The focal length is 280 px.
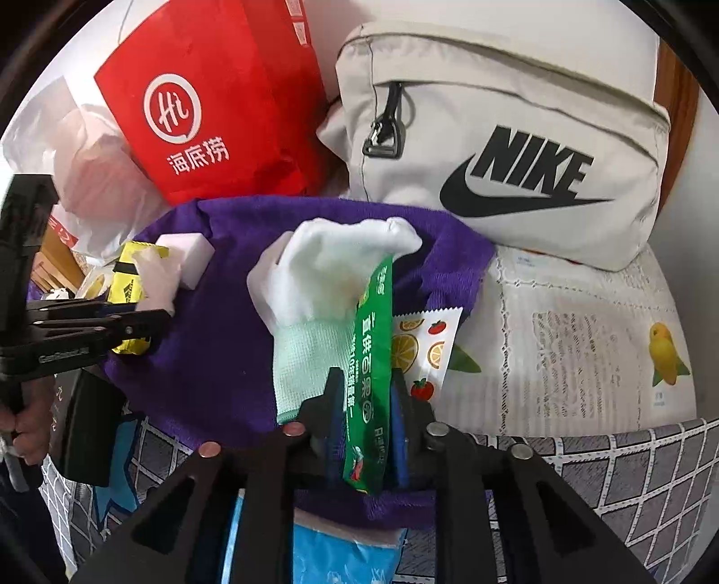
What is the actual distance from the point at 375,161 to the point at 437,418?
18.7cm

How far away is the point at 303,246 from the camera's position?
6.13 inches

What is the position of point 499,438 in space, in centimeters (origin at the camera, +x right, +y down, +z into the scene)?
(7.9, 7.8, 13.6)

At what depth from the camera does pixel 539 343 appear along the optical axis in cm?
16.5

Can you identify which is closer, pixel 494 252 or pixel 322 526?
pixel 322 526

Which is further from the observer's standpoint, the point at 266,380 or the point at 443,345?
the point at 266,380

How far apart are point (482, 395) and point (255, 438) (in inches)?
5.71

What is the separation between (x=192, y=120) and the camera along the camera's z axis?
7.14 inches

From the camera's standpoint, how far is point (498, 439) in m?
0.136

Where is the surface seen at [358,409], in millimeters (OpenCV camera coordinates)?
(-3, 49, 125)

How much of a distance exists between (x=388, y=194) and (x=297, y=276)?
0.347ft

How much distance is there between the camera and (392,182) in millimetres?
198

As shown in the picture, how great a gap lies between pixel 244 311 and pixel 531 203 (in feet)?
0.774

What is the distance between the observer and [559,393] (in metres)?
0.145

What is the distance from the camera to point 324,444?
2.92 inches

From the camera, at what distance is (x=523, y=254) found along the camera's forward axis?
0.671ft

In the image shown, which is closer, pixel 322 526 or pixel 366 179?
pixel 322 526
